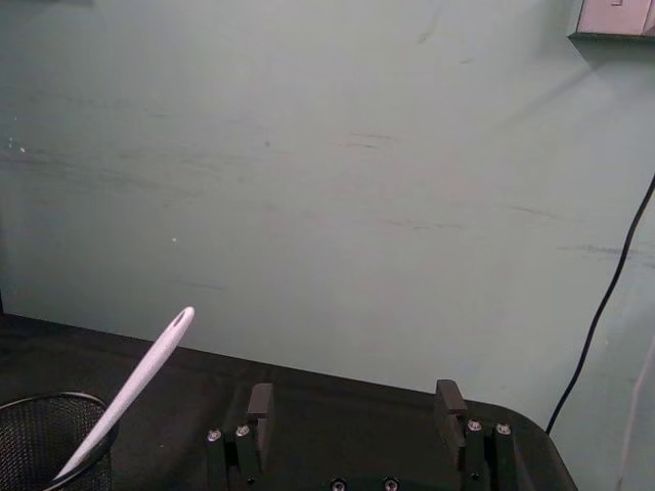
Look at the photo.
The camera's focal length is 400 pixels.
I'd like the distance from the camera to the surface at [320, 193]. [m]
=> 0.736
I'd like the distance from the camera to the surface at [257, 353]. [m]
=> 0.852
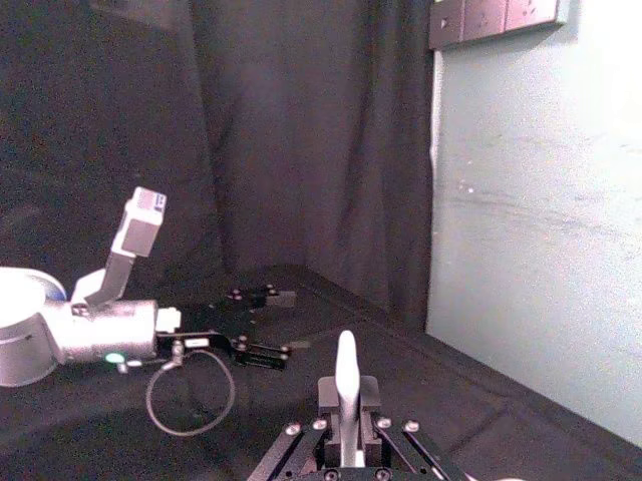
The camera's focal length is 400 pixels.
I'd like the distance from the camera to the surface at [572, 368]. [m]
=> 0.725
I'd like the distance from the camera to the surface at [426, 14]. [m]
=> 0.804
